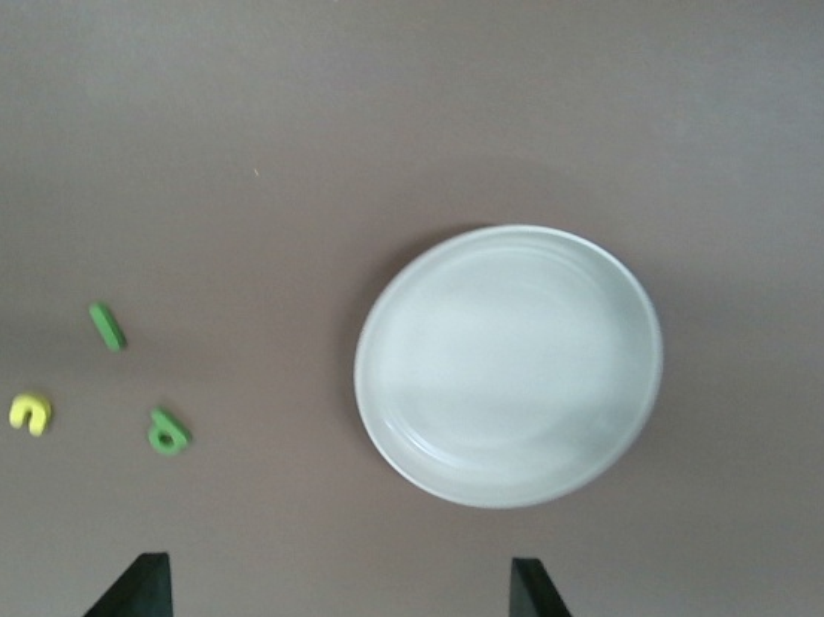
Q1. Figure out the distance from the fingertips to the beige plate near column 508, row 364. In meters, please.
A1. 0.258 metres

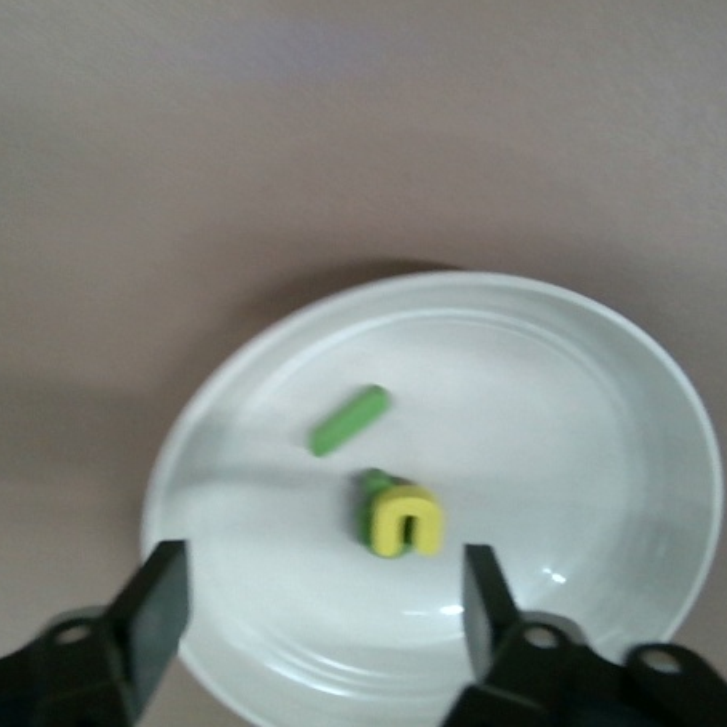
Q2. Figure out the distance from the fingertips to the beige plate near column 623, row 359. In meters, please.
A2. 0.117 metres

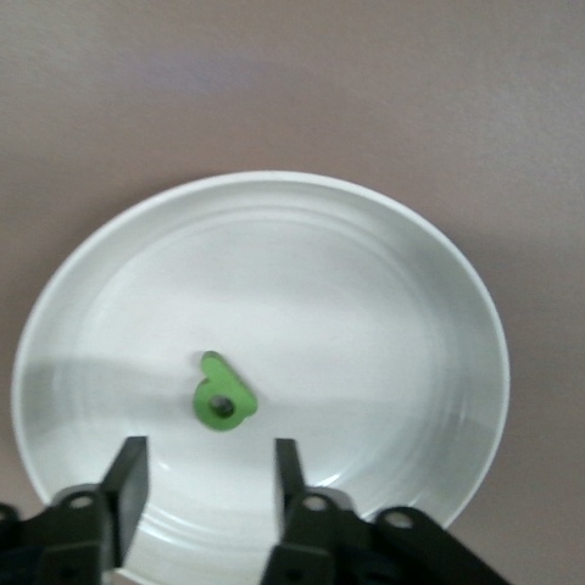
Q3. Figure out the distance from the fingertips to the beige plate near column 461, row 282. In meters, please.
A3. 0.115 metres

